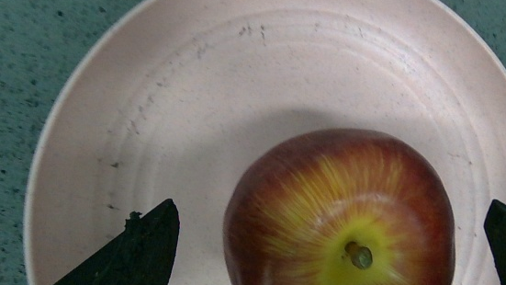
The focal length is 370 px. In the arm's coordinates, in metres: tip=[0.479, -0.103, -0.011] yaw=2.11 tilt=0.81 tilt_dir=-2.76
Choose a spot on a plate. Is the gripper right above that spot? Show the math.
Plate: at (260, 51)
Spot straight below the gripper: (328, 213)
Gap right in the image ≈ -0.018 m
Gap up in the image ≈ 0.082 m
Image right, in the arm's axes = (cos(yaw), sin(yaw)) = (cos(2.11), sin(2.11)) = (-0.513, 0.858)
Image up, in the arm's axes = (-sin(yaw), cos(yaw)) = (-0.858, -0.513)
Move = gap right × image right + gap up × image up = -0.018 × (-0.513, 0.858) + 0.082 × (-0.858, -0.513) = (-0.061, -0.058) m
Target = tip + move = (0.479, -0.103) + (-0.061, -0.058) = (0.418, -0.161) m
Distance to move = √((-0.061)² + (-0.058)²) = 0.084 m
Lined up (within 0.02 m)? 0.084 ≥ 0.02, so no
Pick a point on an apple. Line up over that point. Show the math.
Apple: at (340, 234)
Spot straight below the gripper: (328, 213)
Gap right in the image ≈ 0.004 m
Gap up in the image ≈ -0.006 m
Image right, in the arm's axes = (cos(yaw), sin(yaw)) = (cos(2.11), sin(2.11)) = (-0.513, 0.858)
Image up, in the arm's axes = (-sin(yaw), cos(yaw)) = (-0.858, -0.513)
Move = gap right × image right + gap up × image up = 0.004 × (-0.513, 0.858) + (-0.006) × (-0.858, -0.513) = (0.003, 0.007) m
Target = tip + move = (0.479, -0.103) + (0.003, 0.007) = (0.482, -0.096) m
Distance to move = √(0.003² + 0.007²) = 0.008 m
Lined up already (within 0.02 m)? 0.008 < 0.02, so yes
